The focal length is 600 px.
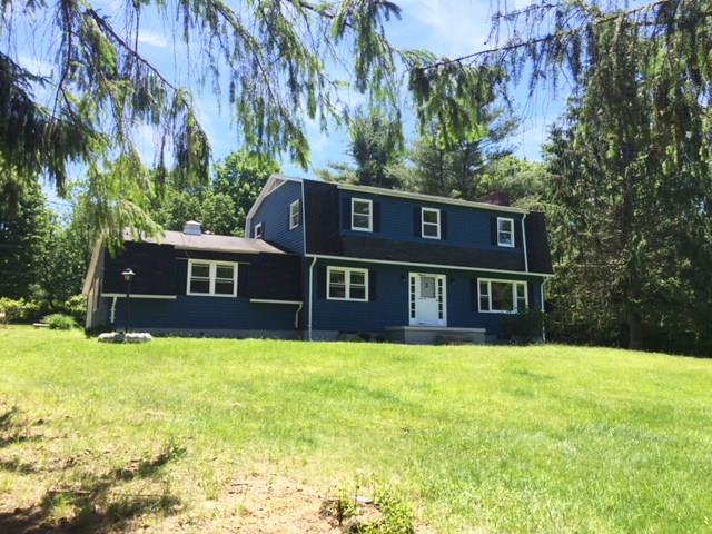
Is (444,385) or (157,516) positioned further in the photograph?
(444,385)

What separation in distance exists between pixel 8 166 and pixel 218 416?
3.16m

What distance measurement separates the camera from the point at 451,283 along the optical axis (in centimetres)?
2078

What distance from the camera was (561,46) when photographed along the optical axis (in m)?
4.47

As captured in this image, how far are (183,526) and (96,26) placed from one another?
441 centimetres

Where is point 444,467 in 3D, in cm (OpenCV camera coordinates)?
(69, 156, 463)

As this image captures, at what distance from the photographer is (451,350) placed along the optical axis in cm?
1402

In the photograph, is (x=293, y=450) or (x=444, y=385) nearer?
(x=293, y=450)

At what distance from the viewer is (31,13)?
530 centimetres

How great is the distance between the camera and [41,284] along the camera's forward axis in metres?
39.1

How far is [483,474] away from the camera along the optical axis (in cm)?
450

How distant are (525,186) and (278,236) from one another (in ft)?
59.6

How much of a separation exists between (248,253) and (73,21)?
1308cm

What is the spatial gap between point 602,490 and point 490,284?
17.6m

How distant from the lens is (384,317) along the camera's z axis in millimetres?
19703

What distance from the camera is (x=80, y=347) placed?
12281 millimetres

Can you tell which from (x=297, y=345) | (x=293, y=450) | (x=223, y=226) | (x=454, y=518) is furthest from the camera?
(x=223, y=226)

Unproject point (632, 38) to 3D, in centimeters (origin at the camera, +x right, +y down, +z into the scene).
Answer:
(197, -163, 424)

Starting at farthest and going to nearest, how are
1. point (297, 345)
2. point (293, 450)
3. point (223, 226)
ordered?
point (223, 226) → point (297, 345) → point (293, 450)

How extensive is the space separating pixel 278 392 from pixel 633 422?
441 cm

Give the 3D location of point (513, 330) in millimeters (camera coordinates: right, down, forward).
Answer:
(5487, 2230, 20766)

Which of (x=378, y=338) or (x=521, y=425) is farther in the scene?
(x=378, y=338)

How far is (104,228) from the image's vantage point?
7.00 m
